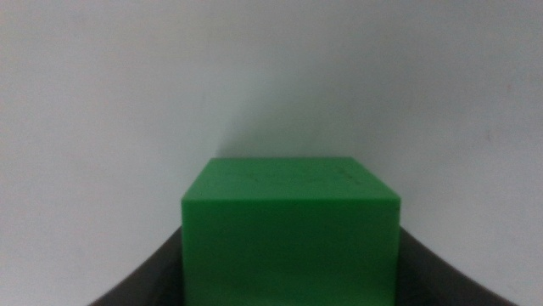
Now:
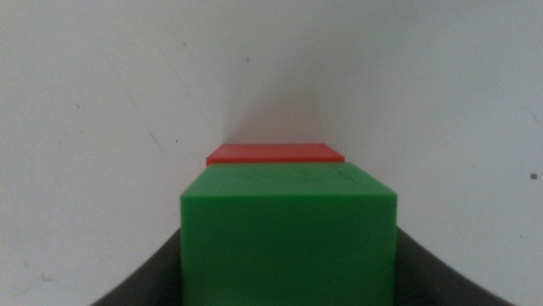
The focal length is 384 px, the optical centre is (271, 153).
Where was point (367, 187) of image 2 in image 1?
on the gripper
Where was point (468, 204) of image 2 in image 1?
out of view
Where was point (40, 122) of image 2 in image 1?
[470, 37]
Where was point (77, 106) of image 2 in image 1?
[519, 27]
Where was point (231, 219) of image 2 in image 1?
moved
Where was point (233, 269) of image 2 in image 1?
moved
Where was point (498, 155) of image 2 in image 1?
out of view
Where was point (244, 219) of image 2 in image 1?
moved
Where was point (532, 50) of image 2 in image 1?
out of view
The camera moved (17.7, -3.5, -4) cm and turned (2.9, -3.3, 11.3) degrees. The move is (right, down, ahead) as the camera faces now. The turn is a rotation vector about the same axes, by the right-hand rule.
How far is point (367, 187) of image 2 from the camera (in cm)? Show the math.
In image 1: it moves with the camera, so can't triangulate
Estimated depth ≈ 10.3 cm
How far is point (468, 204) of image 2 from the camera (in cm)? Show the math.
In image 1: out of view, so can't triangulate
Estimated depth ≈ 19.0 cm
